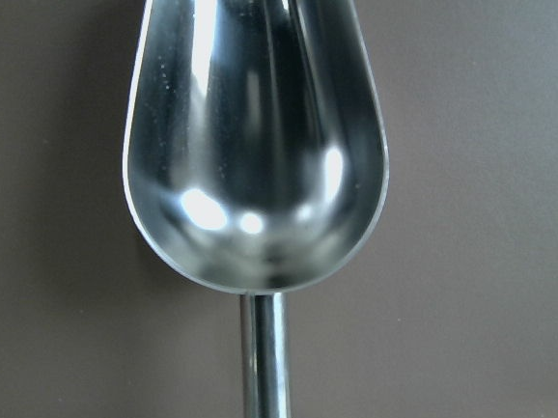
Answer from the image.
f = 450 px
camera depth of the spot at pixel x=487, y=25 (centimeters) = 20.7
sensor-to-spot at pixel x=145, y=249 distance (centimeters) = 21.1
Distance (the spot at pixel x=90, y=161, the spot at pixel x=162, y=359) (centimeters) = 10.1
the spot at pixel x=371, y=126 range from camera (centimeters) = 16.5
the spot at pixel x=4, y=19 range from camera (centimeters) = 19.6
